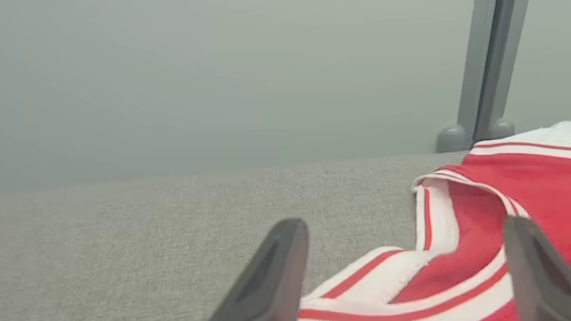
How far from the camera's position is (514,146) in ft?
1.020

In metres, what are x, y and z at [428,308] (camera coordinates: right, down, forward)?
(0.054, 0.057, 0.187)

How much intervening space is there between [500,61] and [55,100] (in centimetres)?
47.4

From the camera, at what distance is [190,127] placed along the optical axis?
0.572 m

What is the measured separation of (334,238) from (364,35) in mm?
322

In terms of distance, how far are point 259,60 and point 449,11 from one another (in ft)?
0.688

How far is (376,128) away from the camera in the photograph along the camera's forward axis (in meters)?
0.595

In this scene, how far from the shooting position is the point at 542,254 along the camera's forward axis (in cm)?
8.4

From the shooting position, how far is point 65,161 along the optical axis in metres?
0.578

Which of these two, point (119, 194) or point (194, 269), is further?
point (119, 194)

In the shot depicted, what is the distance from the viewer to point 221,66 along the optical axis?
54.0 cm

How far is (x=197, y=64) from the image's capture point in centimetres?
53.6

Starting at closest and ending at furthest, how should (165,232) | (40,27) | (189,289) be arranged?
1. (189,289)
2. (165,232)
3. (40,27)

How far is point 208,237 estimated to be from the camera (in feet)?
0.927

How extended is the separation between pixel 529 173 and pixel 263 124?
0.340 metres

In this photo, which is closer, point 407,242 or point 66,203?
point 407,242

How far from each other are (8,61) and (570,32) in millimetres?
588

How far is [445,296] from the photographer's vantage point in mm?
192

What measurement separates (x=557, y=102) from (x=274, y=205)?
478mm

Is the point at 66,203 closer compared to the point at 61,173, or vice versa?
the point at 66,203

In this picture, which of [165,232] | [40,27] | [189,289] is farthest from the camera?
[40,27]

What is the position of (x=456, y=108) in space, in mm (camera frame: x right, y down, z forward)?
(206, -63, 591)

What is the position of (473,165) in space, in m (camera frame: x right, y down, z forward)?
(0.118, 0.003, 0.308)
